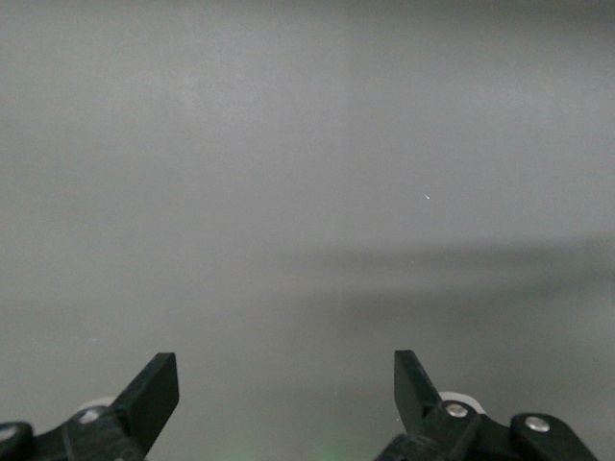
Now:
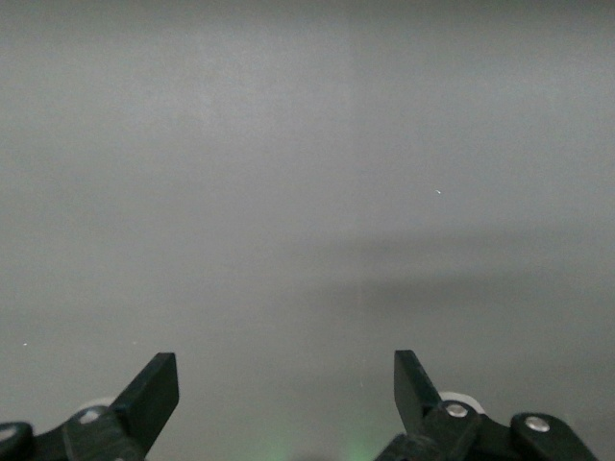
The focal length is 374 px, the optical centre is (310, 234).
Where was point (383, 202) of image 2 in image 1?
[371, 204]
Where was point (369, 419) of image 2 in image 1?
[342, 429]
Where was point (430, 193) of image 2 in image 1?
[418, 198]
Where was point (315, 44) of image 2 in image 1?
[310, 33]
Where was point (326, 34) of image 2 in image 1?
[322, 23]
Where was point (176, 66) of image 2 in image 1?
[159, 43]
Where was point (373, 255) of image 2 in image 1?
[356, 259]
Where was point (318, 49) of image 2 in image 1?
[313, 38]
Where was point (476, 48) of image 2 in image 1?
[474, 52]
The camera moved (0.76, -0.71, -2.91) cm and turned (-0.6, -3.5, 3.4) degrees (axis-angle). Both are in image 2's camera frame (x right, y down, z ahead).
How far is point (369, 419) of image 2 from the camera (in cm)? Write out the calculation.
In image 1: (342, 429)
Lens distortion: small
Without the rotation = (342, 429) rotated by (0.6, 3.5, -3.4) degrees = (376, 423)
Parallax in x = 376 - 369 = 7 px, too small to triangulate
Depth by eye: about 63.9 cm
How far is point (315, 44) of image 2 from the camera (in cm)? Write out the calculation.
In image 1: (310, 33)
Lens distortion: small
Without the rotation = (310, 33) rotated by (0.6, 3.5, -3.4) degrees = (321, 27)
Parallax in y = 27 - 44 = -17 px
Pixels from centre = 27 - 234 = -207 px
Depth = (focal length * move down - pixels from centre * move ahead) / parallax = (374 * (-0.71) - (-207) * (-2.91)) / (-17) = (-265.54 - 602.37) / (-17) = -867.91 / (-17) = 51.1 cm
